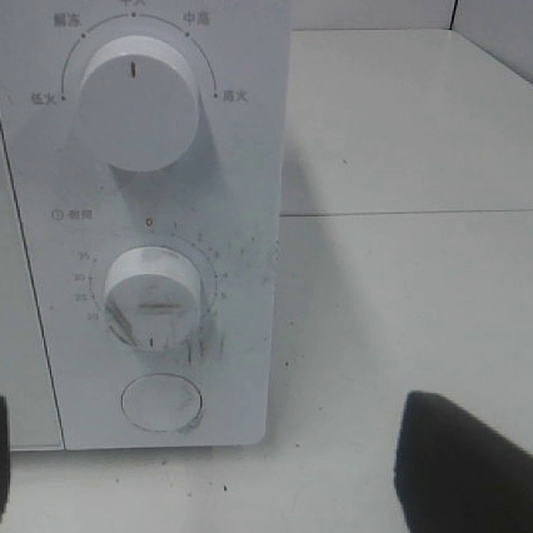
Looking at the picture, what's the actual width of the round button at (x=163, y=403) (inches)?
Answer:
around 1.4 inches
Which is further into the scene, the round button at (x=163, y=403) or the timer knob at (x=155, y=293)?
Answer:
the round button
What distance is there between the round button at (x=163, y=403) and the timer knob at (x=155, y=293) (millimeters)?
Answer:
around 72 millimeters
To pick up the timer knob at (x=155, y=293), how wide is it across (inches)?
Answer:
around 1.4 inches
